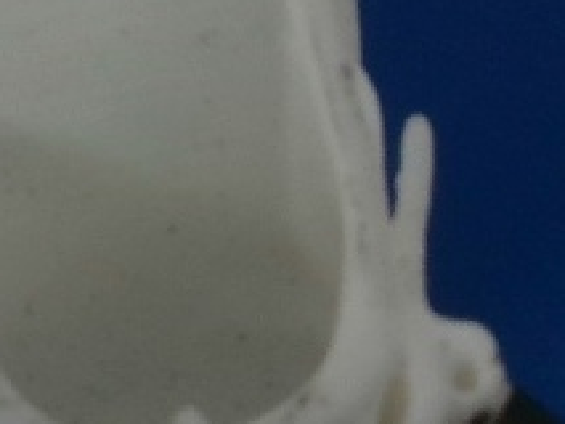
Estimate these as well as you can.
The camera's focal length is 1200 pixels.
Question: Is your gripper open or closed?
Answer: Can't tell, no gripper visible

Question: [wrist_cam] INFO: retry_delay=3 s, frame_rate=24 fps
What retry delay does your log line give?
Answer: The log line gives a retry delay of 3 s.

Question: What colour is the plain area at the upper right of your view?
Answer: It is dark blue.

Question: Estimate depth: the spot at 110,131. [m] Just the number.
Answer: 0.130

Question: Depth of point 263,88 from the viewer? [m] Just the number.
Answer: 0.134

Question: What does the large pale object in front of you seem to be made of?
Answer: It looks like bone or a similar hard, off-white material, though I can't be certain.

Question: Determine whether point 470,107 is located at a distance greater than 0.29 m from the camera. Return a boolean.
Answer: false

